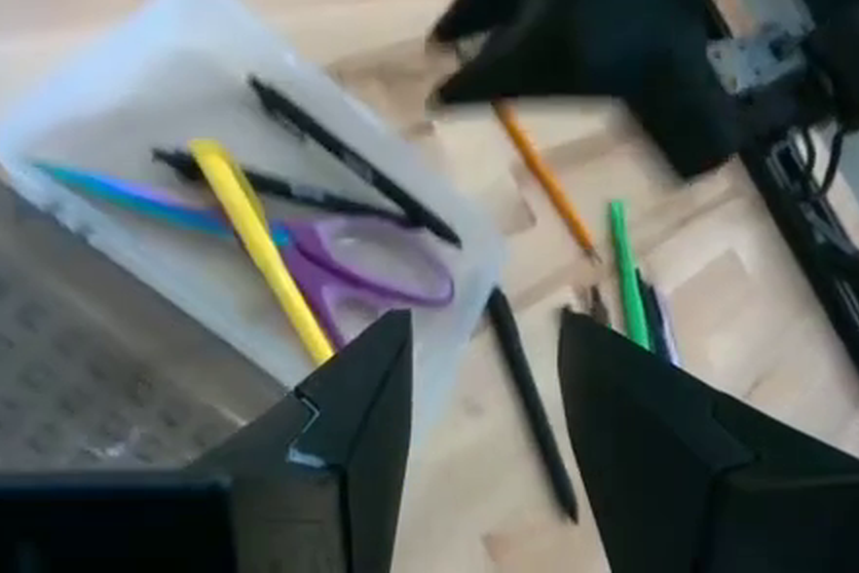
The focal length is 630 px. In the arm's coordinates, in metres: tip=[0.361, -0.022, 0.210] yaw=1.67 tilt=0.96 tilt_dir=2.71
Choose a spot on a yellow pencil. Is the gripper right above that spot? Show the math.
Yellow pencil: pixel (260, 242)
Where the gripper would land: (169, 445)
Offset right in the picture ≈ 0.024 m
Offset up in the picture ≈ 0.094 m
Picture right, in the arm's axes = (cos(yaw), sin(yaw)) = (cos(1.67), sin(1.67)) = (-0.099, 0.995)
Picture up, in the arm's axes = (-sin(yaw), cos(yaw)) = (-0.995, -0.099)
Move = offset right × picture right + offset up × picture up = 0.024 × (-0.099, 0.995) + 0.094 × (-0.995, -0.099) = (-0.096, 0.015) m
New position = tip + move = (0.361, -0.022) + (-0.096, 0.015) = (0.265, -0.007) m
Distance to move = √((-0.096)² + 0.015²) = 0.097 m
Lined up (within 0.02 m)? 0.097 ≥ 0.02, so no
